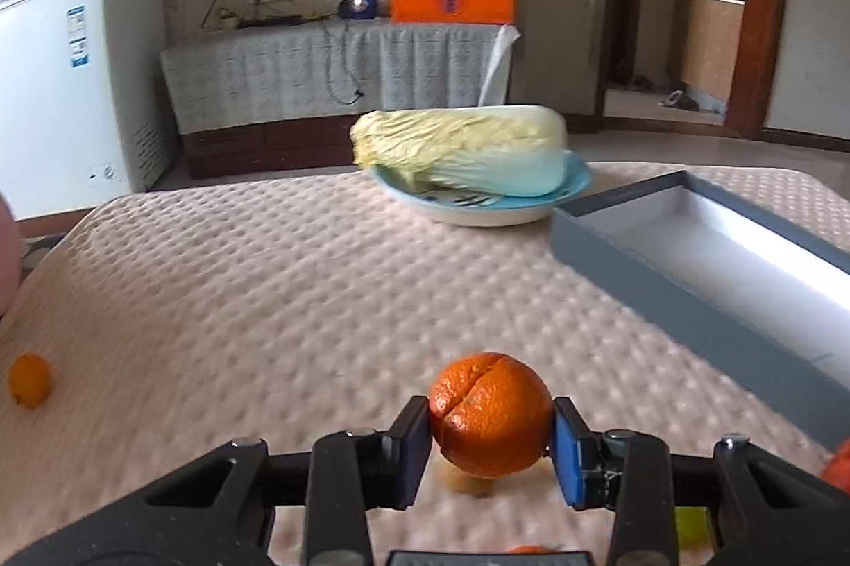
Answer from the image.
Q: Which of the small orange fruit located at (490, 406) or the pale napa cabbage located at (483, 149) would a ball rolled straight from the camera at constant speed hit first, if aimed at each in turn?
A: the small orange fruit
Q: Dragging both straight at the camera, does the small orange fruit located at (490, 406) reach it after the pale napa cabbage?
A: no
